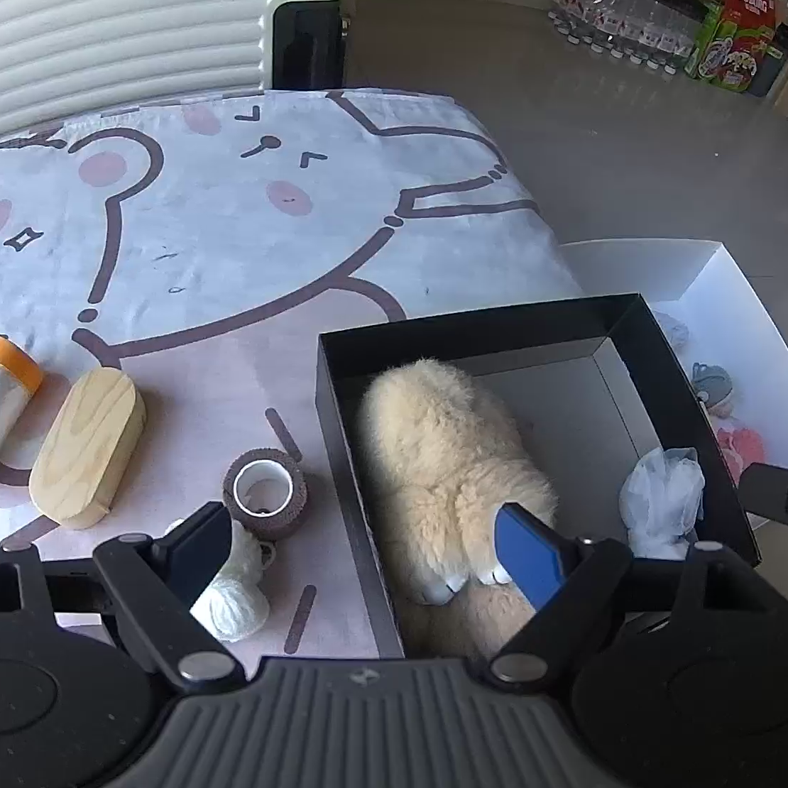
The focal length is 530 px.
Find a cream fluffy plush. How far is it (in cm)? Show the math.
Location: (444, 458)
Edges: (415, 362), (488, 585)
Apparent size = sqrt((488 - 415)^2 + (585 - 362)^2) = 235 px
Actual size ≈ 10.4 cm
Depth = focal length * actual size / apparent size = 530 * 10.4 / 235 = 23.5 cm
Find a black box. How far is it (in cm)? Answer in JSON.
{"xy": [595, 387], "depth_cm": 33.4}
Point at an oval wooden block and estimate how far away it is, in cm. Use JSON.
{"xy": [89, 442], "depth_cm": 25.9}
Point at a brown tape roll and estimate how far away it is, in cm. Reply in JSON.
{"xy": [263, 484], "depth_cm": 26.7}
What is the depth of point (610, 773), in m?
0.040
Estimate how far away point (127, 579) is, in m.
0.081
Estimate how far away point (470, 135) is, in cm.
46.1
